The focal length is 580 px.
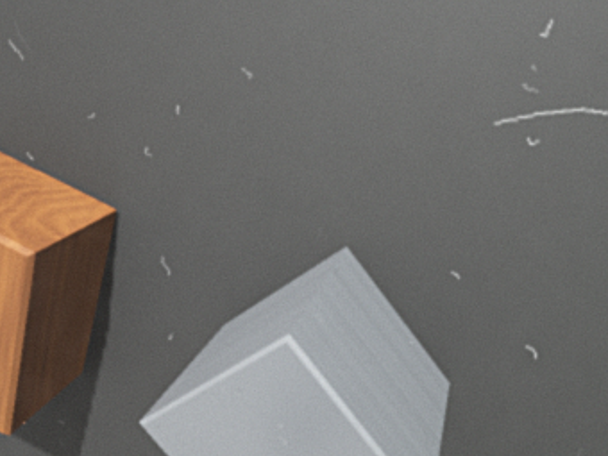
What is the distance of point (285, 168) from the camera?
0.139 meters

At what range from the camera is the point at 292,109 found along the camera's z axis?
0.437 feet

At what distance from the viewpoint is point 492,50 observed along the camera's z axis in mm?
116

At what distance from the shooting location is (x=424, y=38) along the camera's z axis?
11.9cm

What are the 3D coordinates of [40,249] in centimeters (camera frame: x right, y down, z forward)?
(-5.9, 0.5, 13.1)

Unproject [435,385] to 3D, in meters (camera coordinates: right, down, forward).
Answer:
(0.032, 0.038, 0.137)

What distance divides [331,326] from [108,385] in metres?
0.101

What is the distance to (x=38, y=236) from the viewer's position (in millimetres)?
135

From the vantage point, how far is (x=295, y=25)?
12.6 cm

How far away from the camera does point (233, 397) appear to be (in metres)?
0.110

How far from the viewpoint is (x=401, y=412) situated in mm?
118

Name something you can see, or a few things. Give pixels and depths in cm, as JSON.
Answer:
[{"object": "cube", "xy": [313, 406], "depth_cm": 10.5}]
